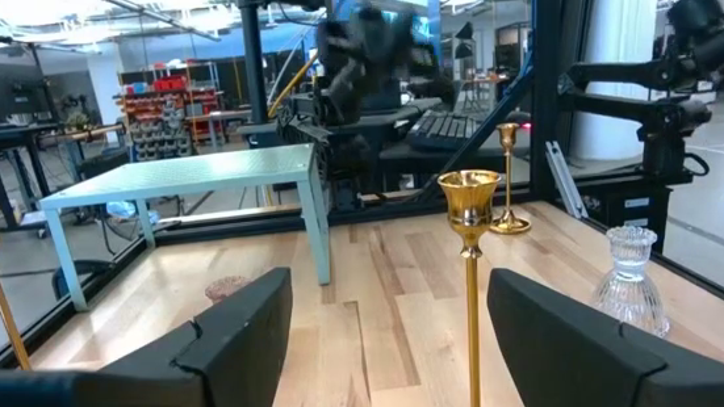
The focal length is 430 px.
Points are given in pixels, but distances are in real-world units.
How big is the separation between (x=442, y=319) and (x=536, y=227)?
12.14 inches

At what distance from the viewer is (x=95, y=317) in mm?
550

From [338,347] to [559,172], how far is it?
0.54 metres

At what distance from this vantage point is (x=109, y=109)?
12.049 ft

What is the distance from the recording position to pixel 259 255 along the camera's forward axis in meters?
0.70

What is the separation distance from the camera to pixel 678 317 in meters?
0.43

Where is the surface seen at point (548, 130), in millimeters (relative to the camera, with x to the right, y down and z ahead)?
(337, -132, 776)

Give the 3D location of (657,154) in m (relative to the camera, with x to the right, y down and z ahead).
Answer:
(0.557, -0.093, 0.808)

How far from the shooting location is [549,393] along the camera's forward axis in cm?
8.0

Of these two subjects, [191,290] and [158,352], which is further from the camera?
[191,290]

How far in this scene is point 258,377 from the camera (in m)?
0.08

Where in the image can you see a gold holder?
(471, 314)

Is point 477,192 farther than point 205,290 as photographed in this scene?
No

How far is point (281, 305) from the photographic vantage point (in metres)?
0.09

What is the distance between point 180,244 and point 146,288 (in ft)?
0.53

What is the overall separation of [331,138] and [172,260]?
1.119ft

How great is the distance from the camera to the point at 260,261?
2.198 ft

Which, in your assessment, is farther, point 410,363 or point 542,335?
point 410,363
